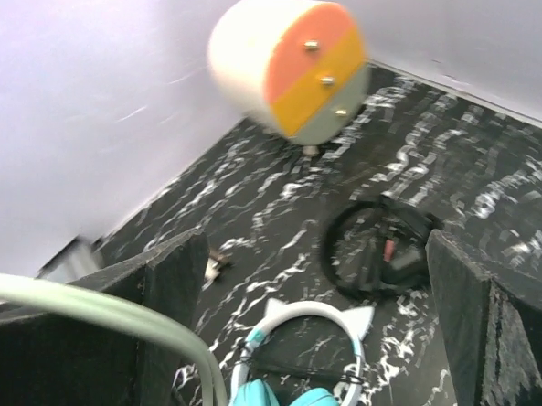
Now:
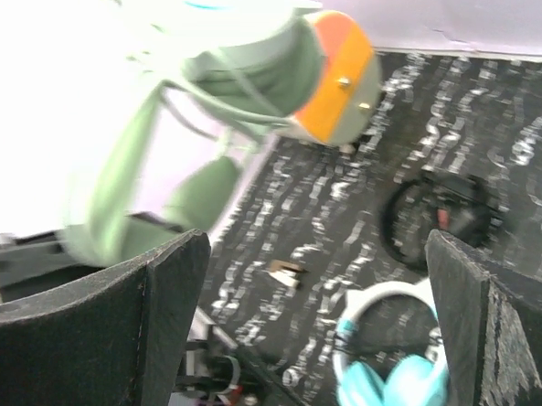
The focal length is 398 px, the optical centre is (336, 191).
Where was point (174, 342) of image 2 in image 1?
on the gripper
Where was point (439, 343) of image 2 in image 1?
[351, 381]
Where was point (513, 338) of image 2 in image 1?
on the gripper
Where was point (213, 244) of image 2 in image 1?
[140, 210]
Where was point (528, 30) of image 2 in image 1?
[521, 87]
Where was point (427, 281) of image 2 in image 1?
[355, 310]
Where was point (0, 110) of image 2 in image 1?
out of view
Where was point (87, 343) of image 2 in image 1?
on the gripper
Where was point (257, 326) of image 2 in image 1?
hidden
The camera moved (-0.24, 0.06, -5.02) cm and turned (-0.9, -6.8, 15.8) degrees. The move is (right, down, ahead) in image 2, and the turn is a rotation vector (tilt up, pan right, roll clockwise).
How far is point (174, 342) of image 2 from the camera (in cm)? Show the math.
In image 1: it moves with the camera, so can't triangulate
Estimated depth ≈ 10.9 cm
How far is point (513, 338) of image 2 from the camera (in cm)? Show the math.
In image 1: it moves with the camera, so can't triangulate
Estimated depth ≈ 7.3 cm
